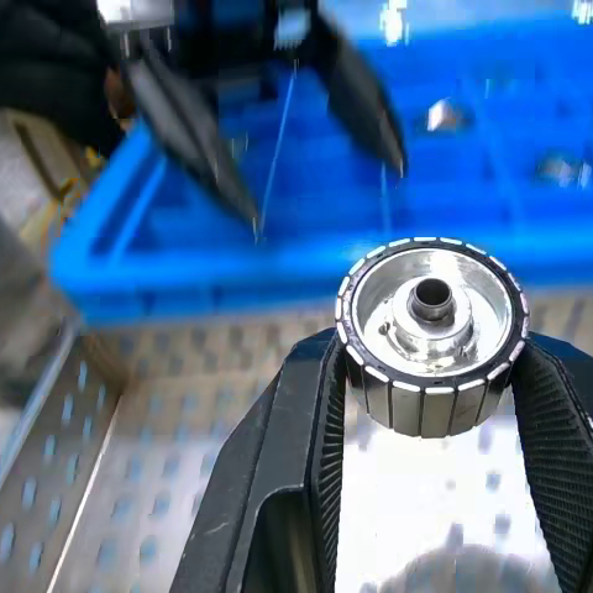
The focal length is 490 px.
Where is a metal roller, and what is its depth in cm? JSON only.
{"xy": [434, 309], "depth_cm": 8.4}
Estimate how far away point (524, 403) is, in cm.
8.7
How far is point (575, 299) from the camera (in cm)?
17.6
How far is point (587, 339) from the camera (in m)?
0.189
